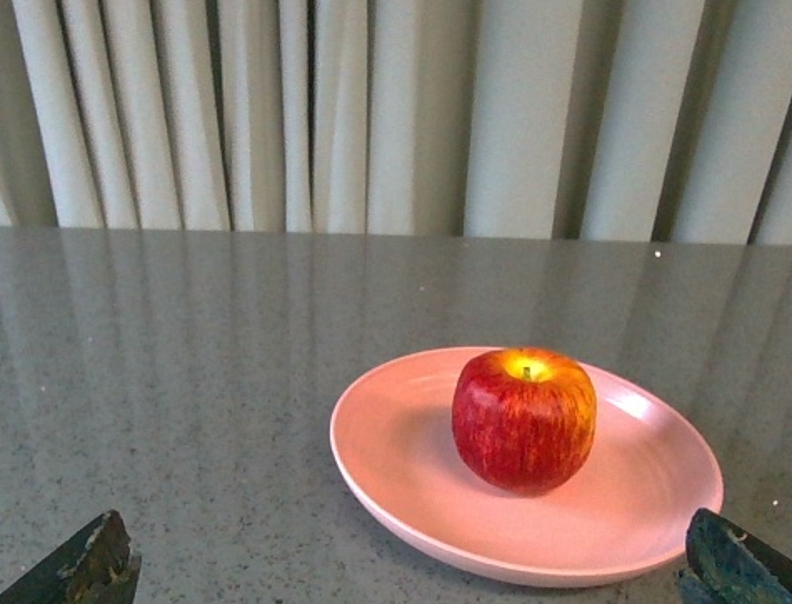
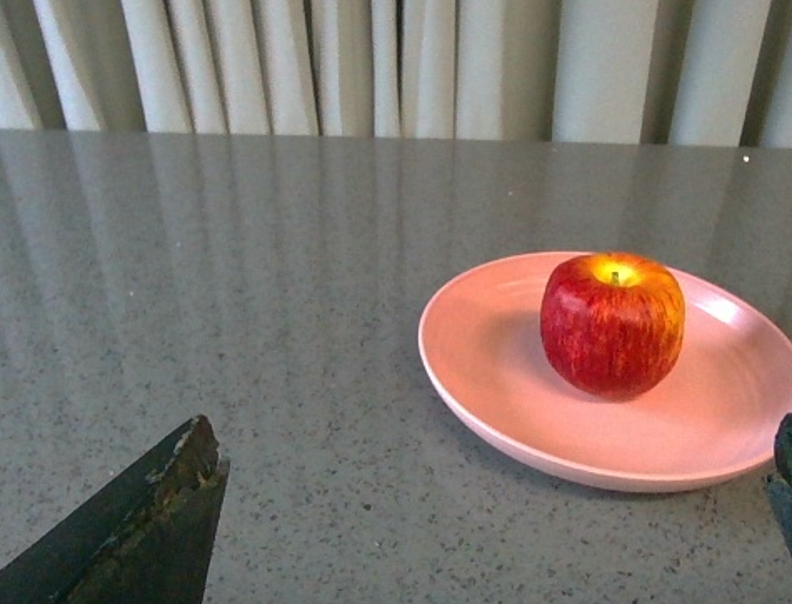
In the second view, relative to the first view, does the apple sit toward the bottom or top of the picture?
Top
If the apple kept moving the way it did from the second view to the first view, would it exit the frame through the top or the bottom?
The bottom
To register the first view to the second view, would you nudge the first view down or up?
Up
